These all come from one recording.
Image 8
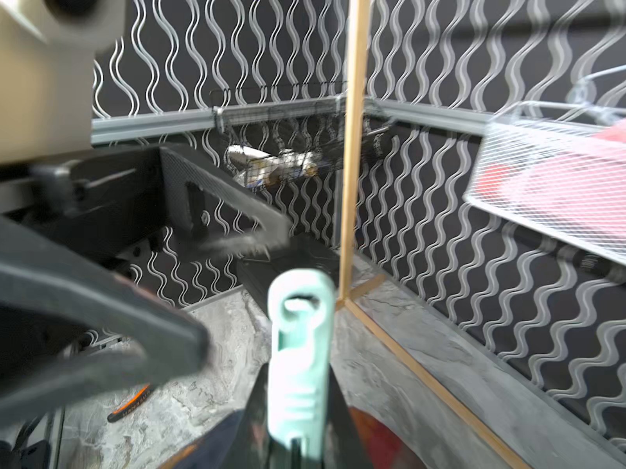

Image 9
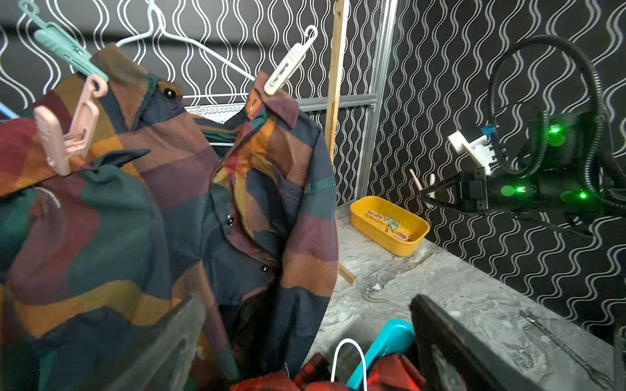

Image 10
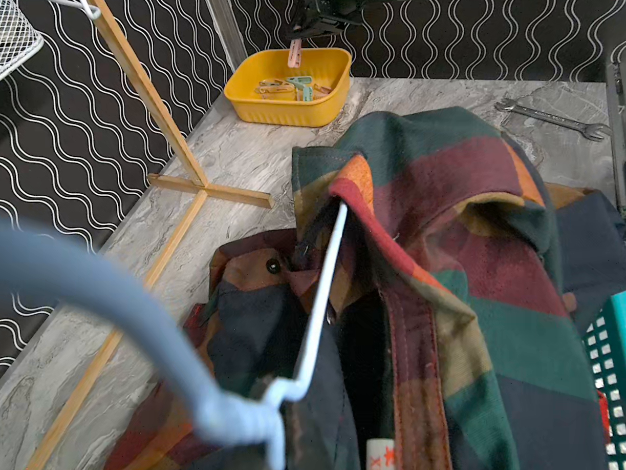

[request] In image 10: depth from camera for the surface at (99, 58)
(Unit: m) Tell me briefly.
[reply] 0.539 metres, roughly.
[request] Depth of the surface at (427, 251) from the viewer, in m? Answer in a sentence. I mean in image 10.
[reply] The depth is 0.202 metres.
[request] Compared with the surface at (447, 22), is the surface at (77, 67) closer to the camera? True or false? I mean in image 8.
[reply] true
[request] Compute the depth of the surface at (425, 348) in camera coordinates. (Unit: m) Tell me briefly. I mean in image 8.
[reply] Maybe 0.553 metres.
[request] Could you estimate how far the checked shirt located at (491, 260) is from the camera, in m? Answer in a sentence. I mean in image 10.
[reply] The checked shirt located at (491, 260) sits about 0.213 metres away.
